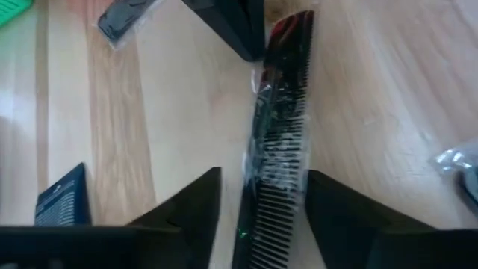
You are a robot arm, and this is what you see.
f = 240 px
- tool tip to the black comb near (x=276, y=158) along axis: 0.6 cm
